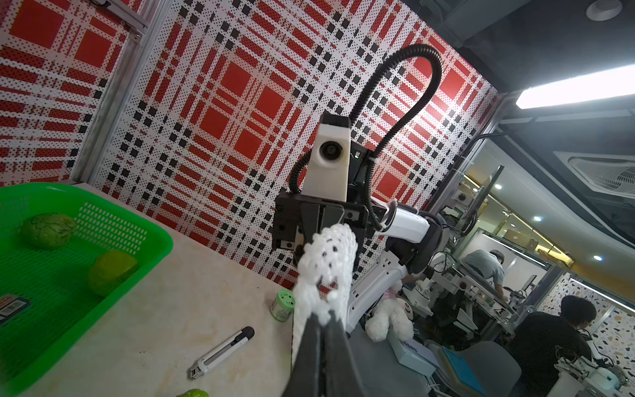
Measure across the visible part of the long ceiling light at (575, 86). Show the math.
Actual span: about 5.9 cm
Edges: (574, 77), (578, 102)
Span in pixels = sqrt((578 - 574)^2 + (102 - 77)^2) = 25 px
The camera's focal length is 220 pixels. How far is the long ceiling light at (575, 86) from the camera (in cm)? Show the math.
Distance = focal length * actual span / span in pixels = 220 * 5.9 / 25 = 51.9 cm
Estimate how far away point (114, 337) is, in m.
0.376
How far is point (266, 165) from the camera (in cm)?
73.4
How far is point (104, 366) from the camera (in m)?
0.339
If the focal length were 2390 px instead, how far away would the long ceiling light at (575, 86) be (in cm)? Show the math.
Distance = focal length * actual span / span in pixels = 2390 * 5.9 / 25 = 564.0 cm
